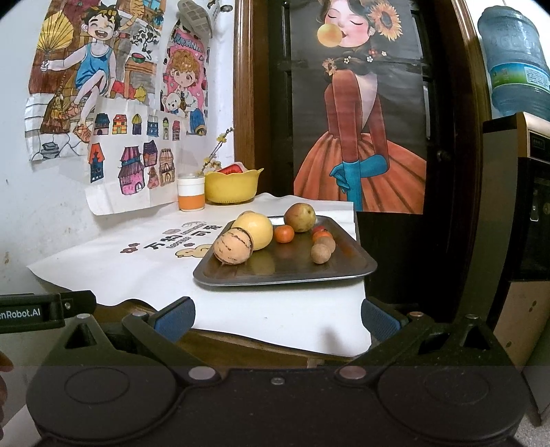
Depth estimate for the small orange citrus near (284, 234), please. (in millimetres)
409 mm.
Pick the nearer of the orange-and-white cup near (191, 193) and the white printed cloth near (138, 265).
The white printed cloth.
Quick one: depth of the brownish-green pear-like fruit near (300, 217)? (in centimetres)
44.5 cm.
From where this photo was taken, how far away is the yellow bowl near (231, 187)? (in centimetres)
75.4 cm.
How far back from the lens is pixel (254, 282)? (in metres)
0.256 m.
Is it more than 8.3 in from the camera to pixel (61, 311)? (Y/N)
N.
